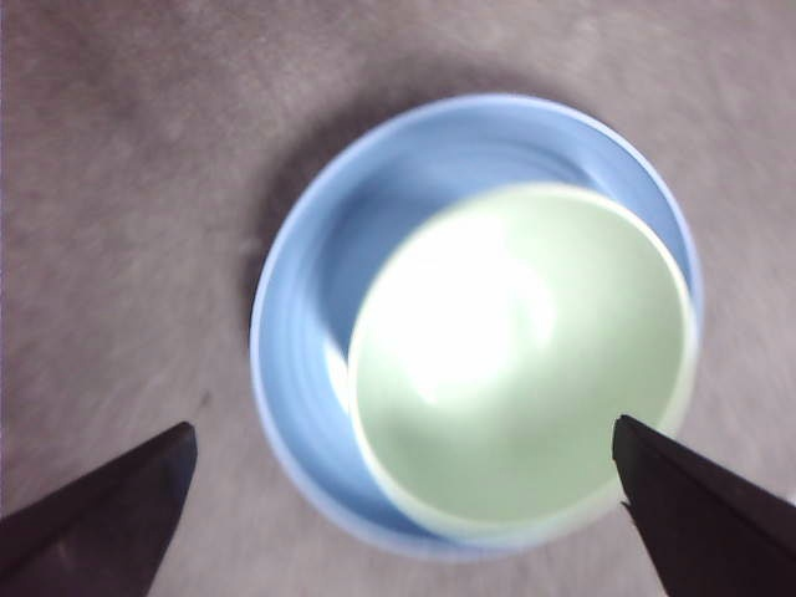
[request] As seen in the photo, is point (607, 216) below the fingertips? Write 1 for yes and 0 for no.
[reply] 0.
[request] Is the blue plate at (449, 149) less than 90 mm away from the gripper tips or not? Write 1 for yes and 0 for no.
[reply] 0
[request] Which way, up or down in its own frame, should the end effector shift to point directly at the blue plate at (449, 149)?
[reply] The gripper should go up.
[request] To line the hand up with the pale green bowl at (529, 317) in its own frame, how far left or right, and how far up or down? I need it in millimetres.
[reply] Go 54 mm right and 27 mm down.
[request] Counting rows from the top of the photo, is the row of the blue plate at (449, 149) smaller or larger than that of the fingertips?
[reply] The row number is smaller for the blue plate at (449, 149).
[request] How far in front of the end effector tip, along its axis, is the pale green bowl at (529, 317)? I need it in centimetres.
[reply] 13 cm more.
